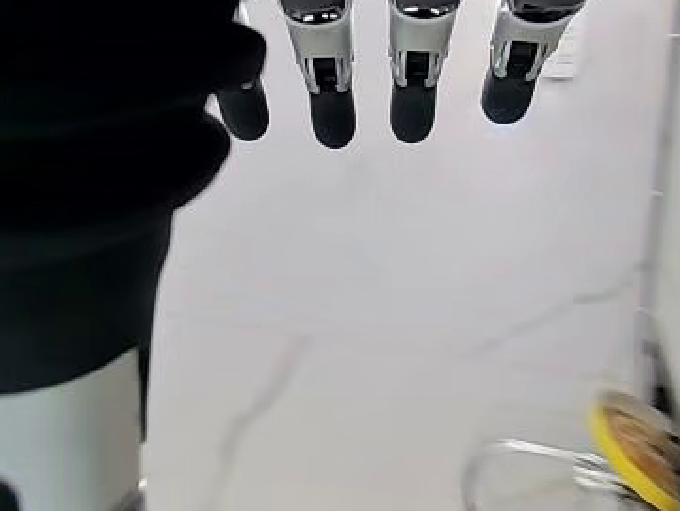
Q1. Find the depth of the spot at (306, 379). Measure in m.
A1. The depth is 1.187 meters.

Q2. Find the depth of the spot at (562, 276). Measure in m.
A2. The depth is 0.977 meters.

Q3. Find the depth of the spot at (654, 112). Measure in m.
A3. The depth is 0.851 meters.

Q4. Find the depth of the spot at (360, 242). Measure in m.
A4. The depth is 1.064 meters.

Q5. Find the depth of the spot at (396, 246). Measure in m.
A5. The depth is 1.048 meters.

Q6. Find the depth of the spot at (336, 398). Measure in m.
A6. The depth is 1.180 meters.

